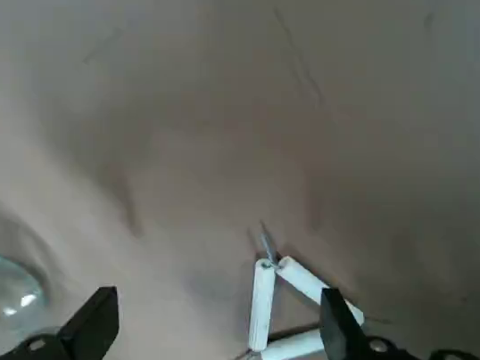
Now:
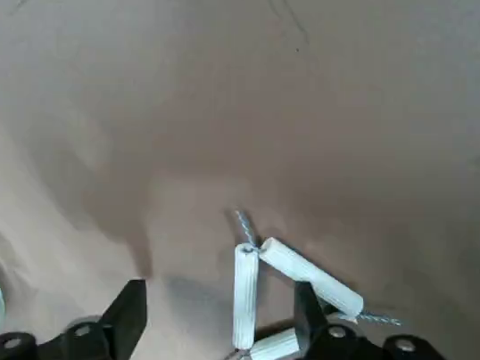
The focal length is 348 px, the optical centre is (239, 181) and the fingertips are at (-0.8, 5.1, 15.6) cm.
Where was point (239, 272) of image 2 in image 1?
[257, 284]
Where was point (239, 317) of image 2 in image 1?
[255, 323]
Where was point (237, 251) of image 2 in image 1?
[257, 266]
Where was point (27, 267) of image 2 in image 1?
[67, 274]
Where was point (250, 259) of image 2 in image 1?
[268, 274]
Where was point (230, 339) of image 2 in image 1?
[245, 342]
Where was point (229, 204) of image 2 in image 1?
[251, 225]
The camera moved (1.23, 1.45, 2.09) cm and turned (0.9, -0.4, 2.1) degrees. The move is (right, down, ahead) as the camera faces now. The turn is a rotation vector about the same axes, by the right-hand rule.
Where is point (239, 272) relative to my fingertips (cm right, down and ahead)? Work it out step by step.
Same point in image 1: (257, 284)
Lens distortion: small
Corrected for the turn = (257, 284) rotated by (-0.9, 0.4, -2.1) degrees = (263, 289)
Disparity in x = 263 - 239 = 24 px
Pixels from centre = 263 - 239 = 24 px
Depth = (focal length * move right - pixels from centre * move ahead) / disparity = (348 * 1.23 - 24 * 2.09) / 24 = (428.04 - 50.16) / 24 = 377.88 / 24 = 15.7 cm
Right of the camera = (x - centre x) * depth / focal length = (239 - 239) * 15.7 / 348 = 0.0 cm
Down from the camera = (y - centre y) * depth / focal length = (272 - 181) * 15.7 / 348 = 4.1 cm
Offset = (right, down, depth) - fingertips = (0.0, 4.1, 15.7) - (-0.8, 5.1, 15.6) = (0.8, -1.0, 0.1) cm
If I closed now, would that point be between the fingertips? yes
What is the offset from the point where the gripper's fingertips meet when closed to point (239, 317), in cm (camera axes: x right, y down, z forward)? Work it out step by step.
Same point in image 1: (255, 323)
Lens distortion: small
Corrected for the turn = (255, 323) rotated by (-0.9, 0.4, -2.1) degrees = (263, 329)
Disparity in x = 263 - 239 = 24 px
Pixels from centre = 263 - 239 = 24 px
Depth = (focal length * move right - pixels from centre * move ahead) / disparity = (348 * 1.23 - 24 * 2.09) / 24 = (428.04 - 50.16) / 24 = 377.88 / 24 = 15.7 cm
Right of the camera = (x - centre x) * depth / focal length = (239 - 239) * 15.7 / 348 = 0.0 cm
Down from the camera = (y - centre y) * depth / focal length = (317 - 181) * 15.7 / 348 = 6.1 cm
Offset = (right, down, depth) - fingertips = (0.0, 6.1, 15.7) - (-0.8, 5.1, 15.6) = (0.8, 1.0, 0.1) cm
If I closed now, would that point be between the fingertips? maybe
